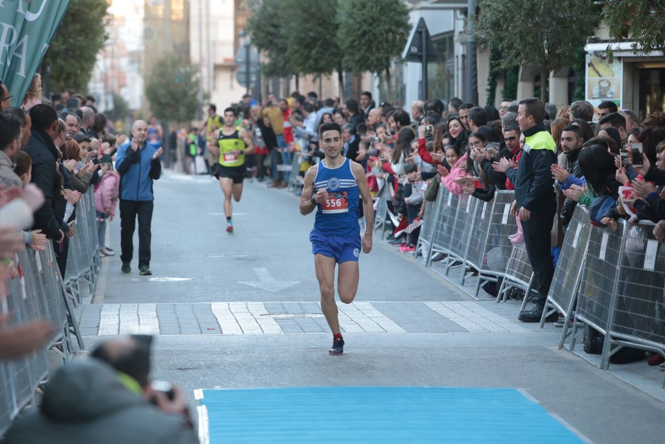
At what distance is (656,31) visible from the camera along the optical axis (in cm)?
1078

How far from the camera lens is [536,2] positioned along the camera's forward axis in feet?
50.7

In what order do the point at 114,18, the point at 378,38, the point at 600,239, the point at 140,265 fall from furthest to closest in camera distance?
the point at 114,18
the point at 378,38
the point at 140,265
the point at 600,239

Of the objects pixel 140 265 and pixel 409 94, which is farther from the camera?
pixel 409 94

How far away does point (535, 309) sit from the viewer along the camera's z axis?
10.9 meters

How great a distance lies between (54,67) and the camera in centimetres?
3219

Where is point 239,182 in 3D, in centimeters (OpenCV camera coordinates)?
(-165, -69, 2012)

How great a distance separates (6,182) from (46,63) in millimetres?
25218

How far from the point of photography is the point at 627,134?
10656 millimetres

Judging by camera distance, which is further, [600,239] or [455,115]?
[455,115]

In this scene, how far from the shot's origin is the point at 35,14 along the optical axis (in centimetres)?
998

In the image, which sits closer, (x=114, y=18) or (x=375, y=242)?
(x=375, y=242)

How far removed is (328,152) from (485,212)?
13.0ft

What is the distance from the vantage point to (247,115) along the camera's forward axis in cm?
3391

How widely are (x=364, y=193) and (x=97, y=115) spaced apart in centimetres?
856

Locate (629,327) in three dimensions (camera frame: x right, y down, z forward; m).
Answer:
(2.16, 0.77, 8.30)

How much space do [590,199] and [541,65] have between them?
682cm

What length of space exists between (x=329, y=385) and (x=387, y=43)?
21.2m

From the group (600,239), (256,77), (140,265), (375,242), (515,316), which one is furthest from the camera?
(256,77)

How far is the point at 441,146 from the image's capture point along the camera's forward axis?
15.3 meters

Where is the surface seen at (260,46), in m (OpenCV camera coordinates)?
(-2.61, -6.39, 41.38)

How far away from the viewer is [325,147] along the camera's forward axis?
9.34m

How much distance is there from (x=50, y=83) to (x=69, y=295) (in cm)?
2396
